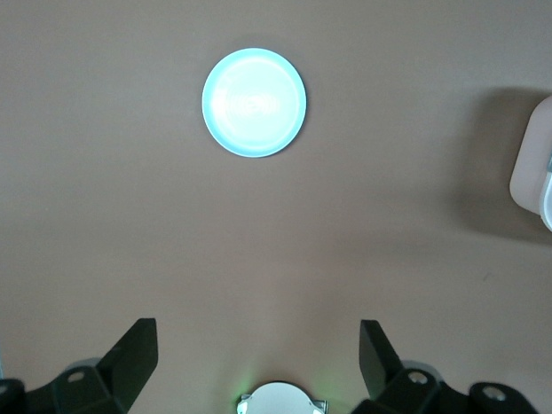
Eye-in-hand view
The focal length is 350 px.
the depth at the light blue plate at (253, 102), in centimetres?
61.1 centimetres.
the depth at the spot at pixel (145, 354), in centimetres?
14.0 centimetres.
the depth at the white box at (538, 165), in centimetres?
50.7 centimetres.
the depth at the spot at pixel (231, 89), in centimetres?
61.0 centimetres.
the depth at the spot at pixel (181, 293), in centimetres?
71.2 centimetres.
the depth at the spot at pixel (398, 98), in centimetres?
59.2 centimetres.
